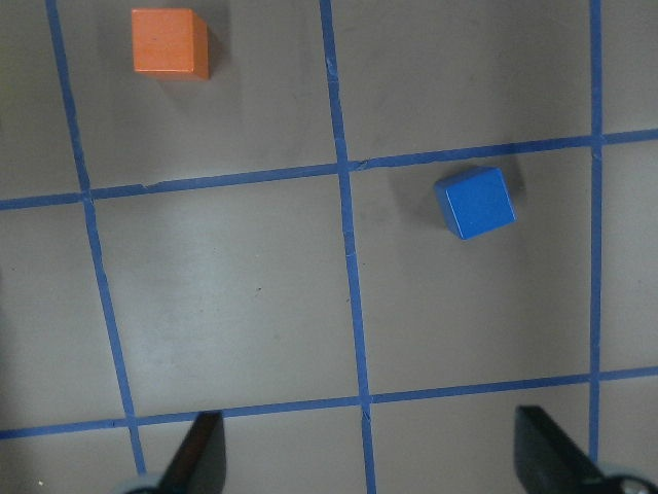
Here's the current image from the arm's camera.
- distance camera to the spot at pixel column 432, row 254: 46 cm
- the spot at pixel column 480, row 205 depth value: 41 cm
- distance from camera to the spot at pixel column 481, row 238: 46 cm
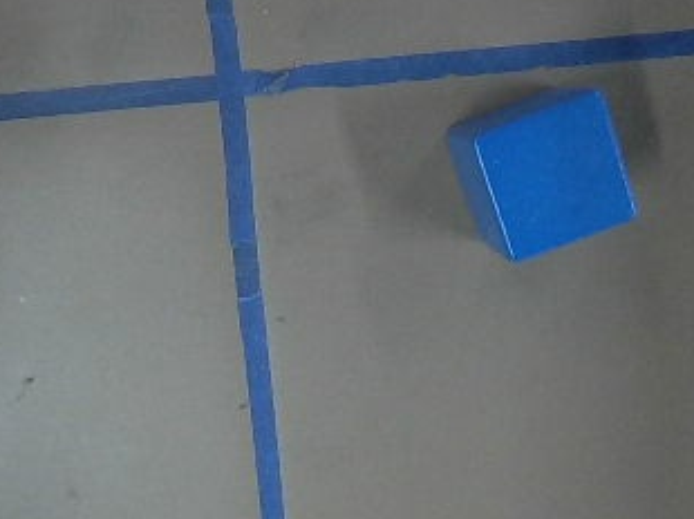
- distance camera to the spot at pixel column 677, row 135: 43 cm
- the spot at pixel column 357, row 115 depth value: 41 cm
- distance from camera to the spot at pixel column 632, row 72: 42 cm
